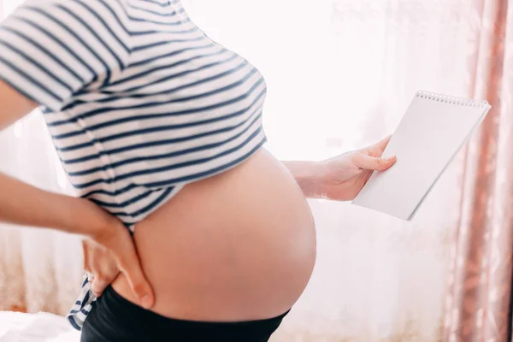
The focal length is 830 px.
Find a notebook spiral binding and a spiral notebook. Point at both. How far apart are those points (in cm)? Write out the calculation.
Notebook spiral binding: at (452, 100), depth ~ 125.1 cm
Spiral notebook: at (421, 151), depth ~ 125.4 cm
Difference in the image plane ~ 9.0 cm
Depth difference = 125.4 - 125.1 = 0.3 cm
Distance = sqrt(difference in the image plane**2 + depth difference**2) = sqrt(9.0**2 + 0.3**2) = 9.0 cm
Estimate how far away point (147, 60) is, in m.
0.942
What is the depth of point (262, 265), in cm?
103.3
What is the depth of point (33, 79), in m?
0.869
